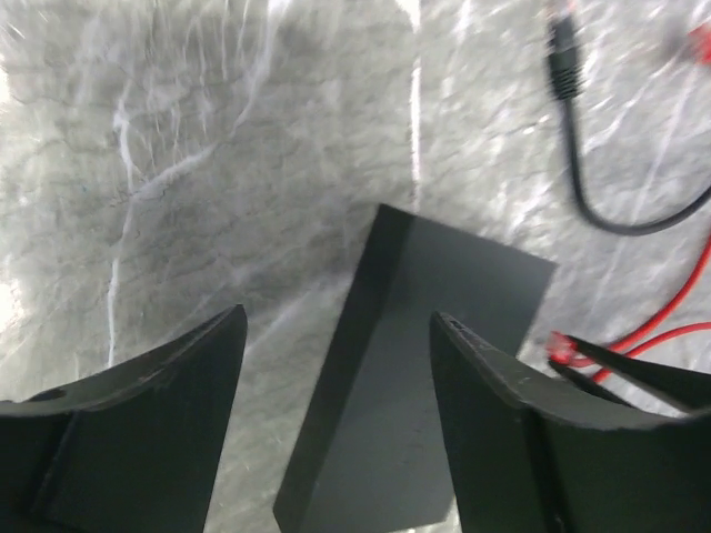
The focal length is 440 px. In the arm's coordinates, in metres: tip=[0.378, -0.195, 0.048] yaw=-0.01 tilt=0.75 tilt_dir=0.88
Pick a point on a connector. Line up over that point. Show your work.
Connector: pixel (563, 61)
Where the gripper would land: (297, 289)
Error right in the image ≈ 0.128 m
Error up in the image ≈ 0.093 m
Image right, in the arm's axes = (cos(yaw), sin(yaw)) = (cos(-0.01), sin(-0.01)) = (1.000, -0.010)
Image up, in the arm's axes = (-sin(yaw), cos(yaw)) = (0.010, 1.000)
Move = error right * image right + error up * image up = 0.128 * (1.000, -0.010) + 0.093 * (0.010, 1.000) = (0.129, 0.092) m
New position = tip + move = (0.378, -0.195) + (0.129, 0.092) = (0.507, -0.103) m
Distance to move = sqrt(0.129^2 + 0.092^2) = 0.158 m
Already lined up (within 0.02 m)? 0.158 >= 0.02, so no
